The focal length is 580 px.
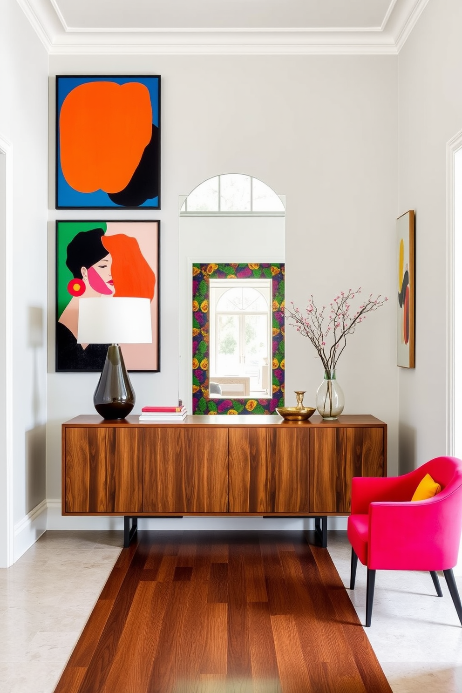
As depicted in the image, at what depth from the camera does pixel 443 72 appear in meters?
2.96

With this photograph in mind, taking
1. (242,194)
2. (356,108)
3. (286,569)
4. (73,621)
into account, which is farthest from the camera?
(242,194)

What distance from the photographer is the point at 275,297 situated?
17.6 feet

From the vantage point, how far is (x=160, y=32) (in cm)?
368

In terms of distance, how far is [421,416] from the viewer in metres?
3.37

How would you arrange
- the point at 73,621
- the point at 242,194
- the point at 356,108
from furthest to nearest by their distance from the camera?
the point at 242,194 → the point at 356,108 → the point at 73,621

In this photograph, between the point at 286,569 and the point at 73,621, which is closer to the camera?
the point at 73,621

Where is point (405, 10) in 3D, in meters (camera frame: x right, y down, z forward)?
(1.03, -1.98, 3.41)

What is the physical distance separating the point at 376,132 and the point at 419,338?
4.68 ft

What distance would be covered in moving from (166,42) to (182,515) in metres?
2.98

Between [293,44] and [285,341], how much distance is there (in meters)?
1.93

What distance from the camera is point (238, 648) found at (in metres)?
2.31

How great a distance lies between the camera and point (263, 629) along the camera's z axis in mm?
2469

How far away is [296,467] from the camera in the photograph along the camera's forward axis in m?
3.37

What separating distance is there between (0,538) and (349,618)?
1.87 metres

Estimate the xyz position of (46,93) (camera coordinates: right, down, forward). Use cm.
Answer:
(-120, -165, 377)

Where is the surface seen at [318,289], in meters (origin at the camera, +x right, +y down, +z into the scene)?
(0.58, -0.37, 3.83)

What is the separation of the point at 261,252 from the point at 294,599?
3265 millimetres

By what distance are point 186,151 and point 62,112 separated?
84 centimetres

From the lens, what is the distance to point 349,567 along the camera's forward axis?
3162mm

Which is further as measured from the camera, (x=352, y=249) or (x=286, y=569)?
(x=352, y=249)

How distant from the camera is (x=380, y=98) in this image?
3787mm
